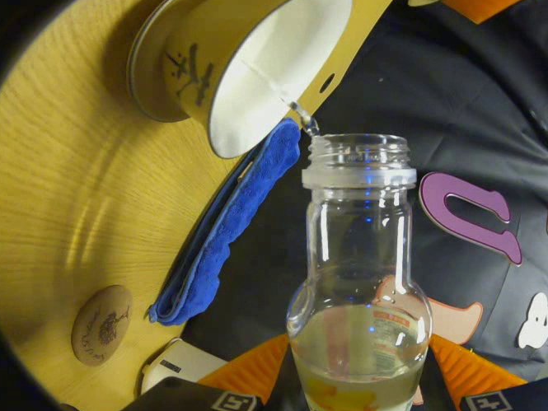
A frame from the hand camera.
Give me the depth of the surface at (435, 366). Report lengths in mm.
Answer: It's 79 millimeters away.
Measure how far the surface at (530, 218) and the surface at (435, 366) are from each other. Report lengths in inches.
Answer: Somewhere around 40.6 inches.
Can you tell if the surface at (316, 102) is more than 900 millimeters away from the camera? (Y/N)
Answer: N
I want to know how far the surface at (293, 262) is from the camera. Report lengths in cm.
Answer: The depth is 56.1 centimeters.
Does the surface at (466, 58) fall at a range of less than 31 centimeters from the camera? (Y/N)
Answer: N
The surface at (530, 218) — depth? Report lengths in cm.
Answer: Somewhere near 63.6 centimeters.
